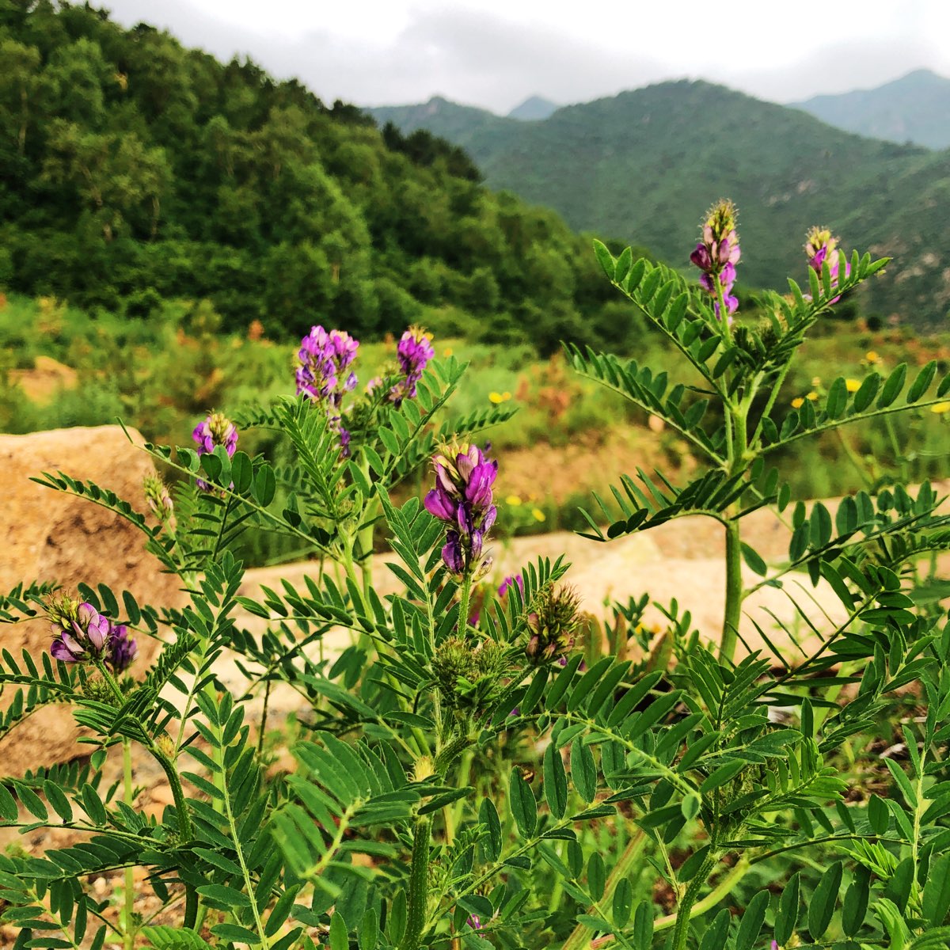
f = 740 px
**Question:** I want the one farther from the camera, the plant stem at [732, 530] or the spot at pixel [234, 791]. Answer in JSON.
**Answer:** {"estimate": "plant stem at [732, 530]"}

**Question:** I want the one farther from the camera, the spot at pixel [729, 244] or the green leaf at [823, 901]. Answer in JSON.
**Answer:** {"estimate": "spot at pixel [729, 244]"}

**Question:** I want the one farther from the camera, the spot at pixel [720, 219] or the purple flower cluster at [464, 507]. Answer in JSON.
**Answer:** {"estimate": "spot at pixel [720, 219]"}

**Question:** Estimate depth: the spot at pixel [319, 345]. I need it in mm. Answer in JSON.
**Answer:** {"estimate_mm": 400}

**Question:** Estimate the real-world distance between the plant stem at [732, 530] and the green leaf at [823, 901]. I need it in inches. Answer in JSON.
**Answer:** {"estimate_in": 5.5}

